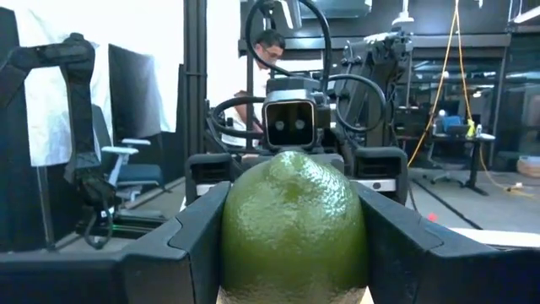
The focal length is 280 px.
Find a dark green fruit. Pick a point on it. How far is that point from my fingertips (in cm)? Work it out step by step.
Where the fingertips would meet: at (296, 197), depth ≈ 10.9 cm
Dark green fruit: at (295, 252), depth ≈ 7.7 cm
Forward = object depth − fingertip depth = 7.7 − 10.9 = -3.2 cm
Right of the fingertips ≈ -0.3 cm
Down from the fingertips ≈ 1.0 cm
Total distance = √(forward² + right² + down²) = √((-3.2)² + (-0.3)² + 1.0²) = 3.4 cm
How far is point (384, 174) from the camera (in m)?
0.228
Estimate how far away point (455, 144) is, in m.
4.034
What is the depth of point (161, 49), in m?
3.235
